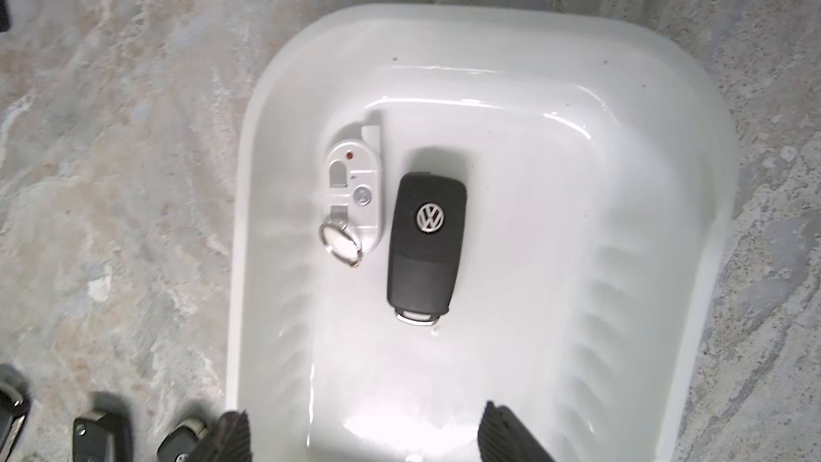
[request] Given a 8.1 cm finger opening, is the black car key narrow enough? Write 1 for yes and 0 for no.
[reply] 1
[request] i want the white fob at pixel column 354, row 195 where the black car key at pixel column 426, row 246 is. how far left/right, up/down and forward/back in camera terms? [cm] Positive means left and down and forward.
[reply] [-3.4, +2.4, -0.9]
